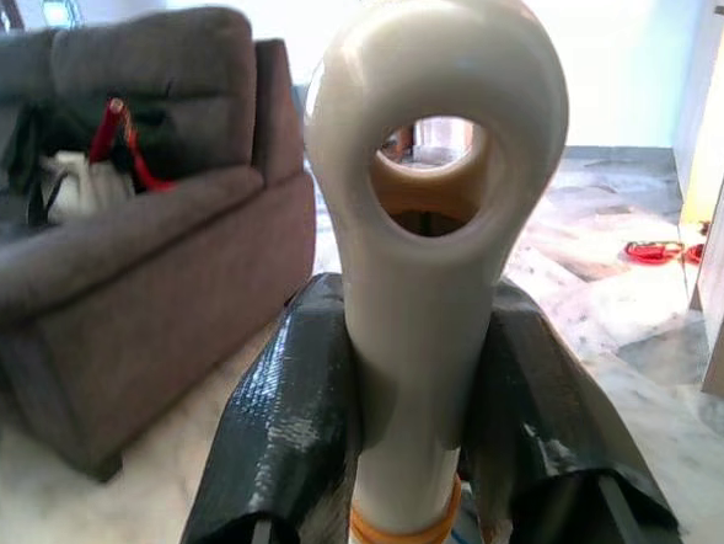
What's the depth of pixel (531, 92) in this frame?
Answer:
7.0 cm
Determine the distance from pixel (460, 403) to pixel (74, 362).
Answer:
96.9 cm
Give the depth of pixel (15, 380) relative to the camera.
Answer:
93.0 cm
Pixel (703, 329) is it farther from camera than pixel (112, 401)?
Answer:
Yes
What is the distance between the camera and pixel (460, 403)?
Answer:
7.8 cm
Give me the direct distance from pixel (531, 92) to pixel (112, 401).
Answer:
105.3 cm
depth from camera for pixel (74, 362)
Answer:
88.5 cm
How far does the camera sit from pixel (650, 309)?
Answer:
140.8 cm
